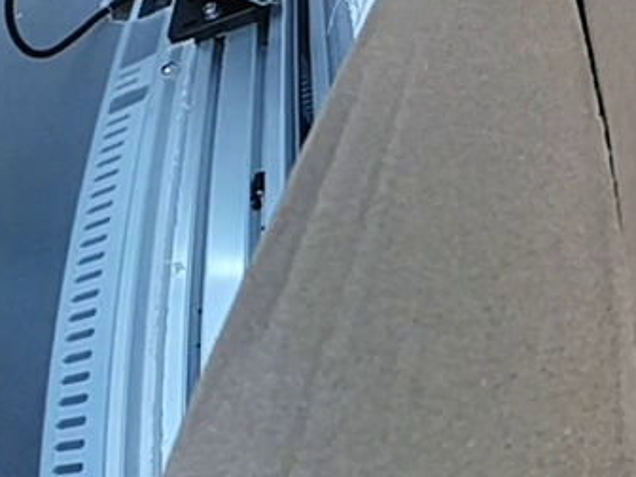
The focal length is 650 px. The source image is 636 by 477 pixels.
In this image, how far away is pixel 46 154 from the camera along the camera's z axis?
0.394 m

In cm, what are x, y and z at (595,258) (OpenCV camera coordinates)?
(3.8, 0.3, 8.3)

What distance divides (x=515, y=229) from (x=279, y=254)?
3.4 centimetres

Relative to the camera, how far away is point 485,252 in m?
0.087

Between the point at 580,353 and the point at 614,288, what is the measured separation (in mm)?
12

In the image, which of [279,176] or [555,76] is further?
[279,176]

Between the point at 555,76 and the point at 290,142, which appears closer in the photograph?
the point at 555,76

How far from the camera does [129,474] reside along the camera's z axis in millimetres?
248

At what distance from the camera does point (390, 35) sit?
5.19 inches

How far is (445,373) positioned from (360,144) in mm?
45

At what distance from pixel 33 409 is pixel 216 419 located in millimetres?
255

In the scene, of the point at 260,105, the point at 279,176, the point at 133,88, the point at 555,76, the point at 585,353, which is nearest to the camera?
the point at 585,353

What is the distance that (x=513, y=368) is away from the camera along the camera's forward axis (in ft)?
0.240

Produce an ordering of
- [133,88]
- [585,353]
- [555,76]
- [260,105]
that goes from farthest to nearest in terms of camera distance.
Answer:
[133,88]
[260,105]
[555,76]
[585,353]

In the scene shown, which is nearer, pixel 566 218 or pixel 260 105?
pixel 566 218

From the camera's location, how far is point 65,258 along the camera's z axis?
0.333m

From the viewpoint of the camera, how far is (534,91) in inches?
4.38

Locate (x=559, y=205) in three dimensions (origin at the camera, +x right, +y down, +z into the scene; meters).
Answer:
(0.035, -0.005, 0.090)

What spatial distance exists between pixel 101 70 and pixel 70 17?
11.3 cm

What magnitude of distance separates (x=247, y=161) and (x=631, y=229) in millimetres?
255

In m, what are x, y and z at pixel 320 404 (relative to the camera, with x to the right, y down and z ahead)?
(0.000, 0.019, 0.074)

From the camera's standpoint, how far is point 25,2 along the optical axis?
0.562 m

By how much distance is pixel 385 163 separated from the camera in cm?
10.2
